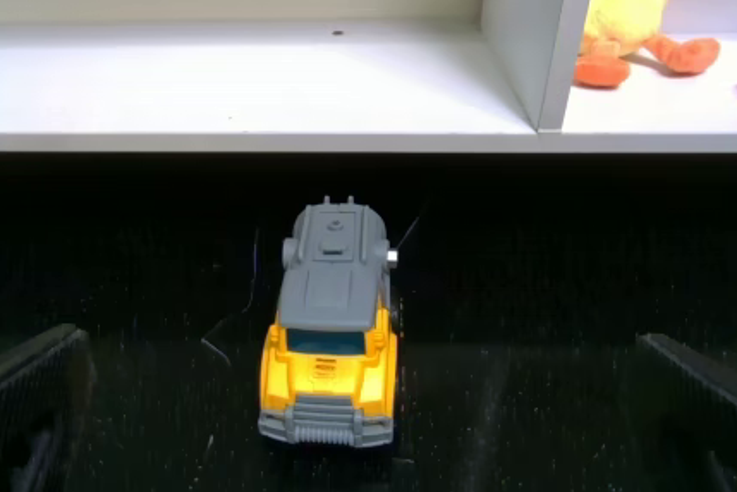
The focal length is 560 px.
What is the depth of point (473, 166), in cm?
45.3
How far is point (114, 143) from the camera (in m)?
0.307
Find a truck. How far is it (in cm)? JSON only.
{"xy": [330, 341], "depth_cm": 22.8}
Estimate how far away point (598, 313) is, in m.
0.314
